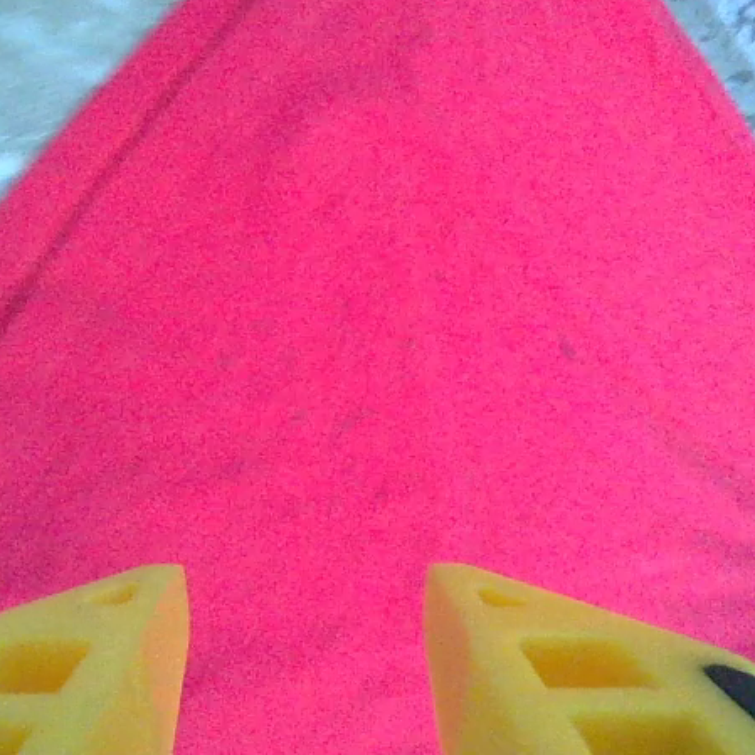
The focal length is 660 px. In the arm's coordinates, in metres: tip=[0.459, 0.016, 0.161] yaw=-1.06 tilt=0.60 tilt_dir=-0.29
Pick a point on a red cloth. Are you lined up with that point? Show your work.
Red cloth: at (416, 266)
Going straight down, the gripper lands at: (116, 441)
Gap right in the picture ≈ 0.120 m
Gap up in the picture ≈ 0.063 m
Picture right, in the arm's axes = (cos(yaw), sin(yaw)) = (cos(-1.06), sin(-1.06)) = (0.489, -0.872)
Picture up, in the arm's axes = (-sin(yaw), cos(yaw)) = (0.872, 0.489)
Move = gap right * picture right + gap up * picture up = 0.120 * (0.489, -0.872) + 0.063 * (0.872, 0.489) = (0.114, -0.074) m
Target = tip + move = (0.459, 0.016) + (0.114, -0.074) = (0.573, -0.058) m
Length of the move = sqrt(0.114^2 + (-0.074)^2) = 0.136 m
Lined up (within 0.02 m)? 0.136 >= 0.02, so no
